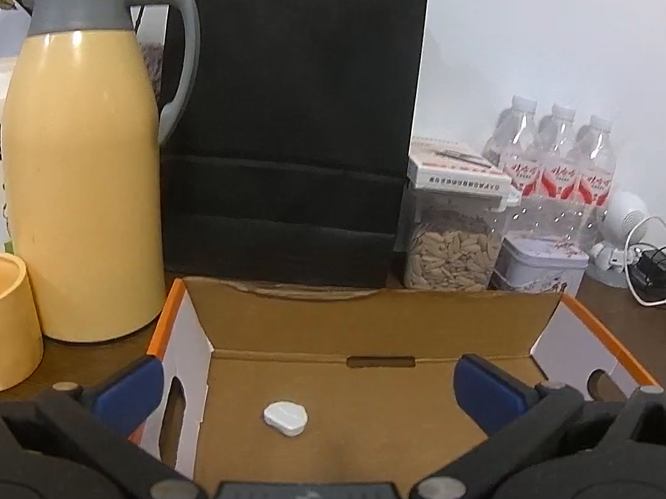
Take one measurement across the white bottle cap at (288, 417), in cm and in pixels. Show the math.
Physical size ≈ 2.8 cm
Edges: (266, 406), (305, 426)
Size in the image = √((305 - 266)² + (426 - 406)²) = 44 px
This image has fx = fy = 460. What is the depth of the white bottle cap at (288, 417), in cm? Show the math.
Depth = focal length · physical size / size in the image = 460 · 2.8 / 44 = 29.3 cm
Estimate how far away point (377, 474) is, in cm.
26.1
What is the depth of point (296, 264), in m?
0.480
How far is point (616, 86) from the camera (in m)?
0.512
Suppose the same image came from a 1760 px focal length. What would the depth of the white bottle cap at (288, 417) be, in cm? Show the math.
Depth = focal length · physical size / size in the image = 1760 · 2.8 / 44 = 112.0 cm
